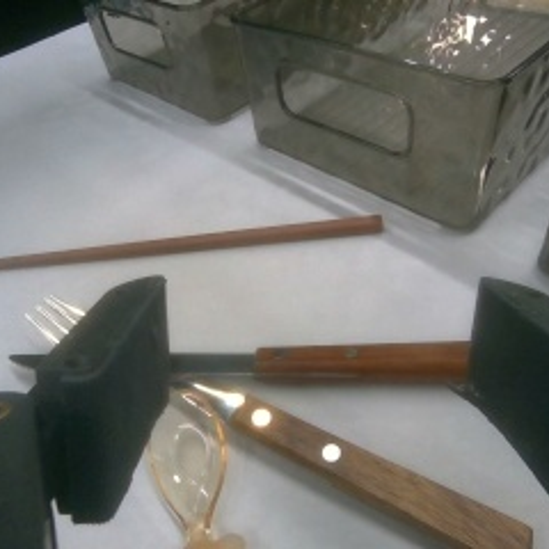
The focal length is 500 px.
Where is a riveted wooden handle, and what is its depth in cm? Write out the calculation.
Pixel: (472, 527)
Edge pixels: (371, 503), (389, 463)
Span in the image = √((389 − 371)² + (503 − 463)²) = 44 px
Actual span ≈ 1.3 cm
Depth = focal length × actual span ÷ span in the image = 500 × 1.3 ÷ 44 = 14.8 cm
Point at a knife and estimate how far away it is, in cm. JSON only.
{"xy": [390, 362], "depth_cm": 18.2}
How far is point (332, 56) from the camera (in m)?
0.223
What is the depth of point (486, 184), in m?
0.217
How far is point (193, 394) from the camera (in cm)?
19.1
